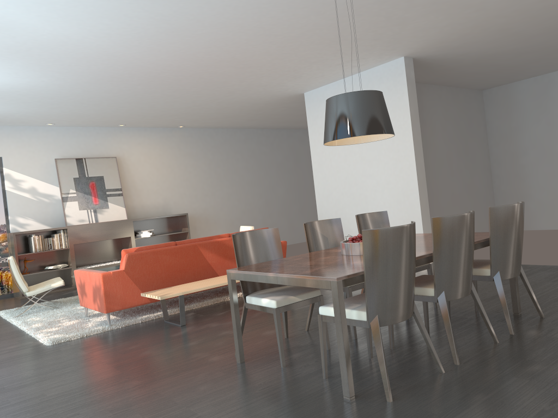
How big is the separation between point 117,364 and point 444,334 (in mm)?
2636

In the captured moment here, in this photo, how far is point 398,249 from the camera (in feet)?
9.21

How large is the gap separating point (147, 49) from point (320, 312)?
13.3ft

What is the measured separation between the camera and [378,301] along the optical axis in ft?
9.25

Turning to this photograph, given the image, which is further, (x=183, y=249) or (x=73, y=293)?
(x=73, y=293)

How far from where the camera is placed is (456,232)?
10.6 ft

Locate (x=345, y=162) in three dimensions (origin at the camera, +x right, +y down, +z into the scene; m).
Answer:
(1.15, -0.73, 8.34)

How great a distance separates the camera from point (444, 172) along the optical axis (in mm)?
9594

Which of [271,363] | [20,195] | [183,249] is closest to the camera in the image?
[271,363]

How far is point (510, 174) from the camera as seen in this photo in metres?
10.4

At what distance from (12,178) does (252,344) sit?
6989 mm

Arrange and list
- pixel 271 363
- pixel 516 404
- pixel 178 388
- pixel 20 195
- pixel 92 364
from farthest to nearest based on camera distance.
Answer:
pixel 20 195, pixel 92 364, pixel 271 363, pixel 178 388, pixel 516 404

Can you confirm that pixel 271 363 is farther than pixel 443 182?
No

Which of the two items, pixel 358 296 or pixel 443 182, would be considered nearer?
pixel 358 296

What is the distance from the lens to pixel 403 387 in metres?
2.88

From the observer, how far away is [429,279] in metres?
3.62

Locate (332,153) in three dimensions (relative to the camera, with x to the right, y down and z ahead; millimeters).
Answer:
(951, -915, 8563)

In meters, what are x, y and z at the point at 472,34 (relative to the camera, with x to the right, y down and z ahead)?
(2.60, -2.30, 6.51)

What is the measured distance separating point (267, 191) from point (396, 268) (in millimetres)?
9958

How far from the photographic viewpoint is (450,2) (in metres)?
5.29

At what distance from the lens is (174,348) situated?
13.9ft

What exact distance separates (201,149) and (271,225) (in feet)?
9.00

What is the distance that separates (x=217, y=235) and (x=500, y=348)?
3.67 metres
